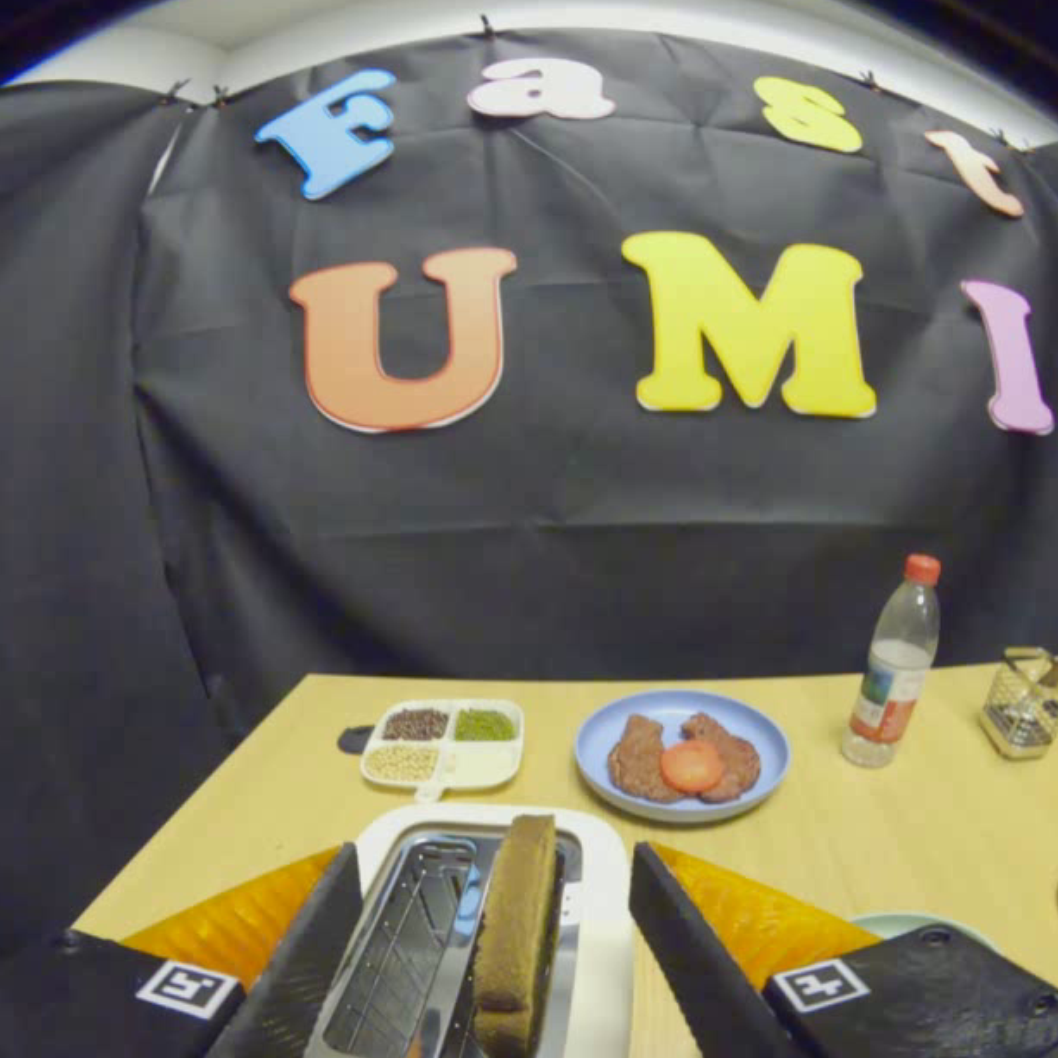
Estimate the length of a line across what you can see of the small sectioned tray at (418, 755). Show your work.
Physical size ~ 16.1 cm
Edge pixels: (363, 750), (522, 750)
Size in pixels = 522 - 363 = 159 px
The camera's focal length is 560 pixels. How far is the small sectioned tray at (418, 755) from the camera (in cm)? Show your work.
Distance from the camera = focal length * physical size / size in pixels = 560 * 16.1 / 159 = 56.7 cm
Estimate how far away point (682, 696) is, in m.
0.583
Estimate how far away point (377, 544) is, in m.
0.767
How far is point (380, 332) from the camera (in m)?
0.676
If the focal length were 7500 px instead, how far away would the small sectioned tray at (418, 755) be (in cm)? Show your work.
Distance from the camera = focal length * physical size / size in pixels = 7500 * 16.1 / 159 = 759.4 cm
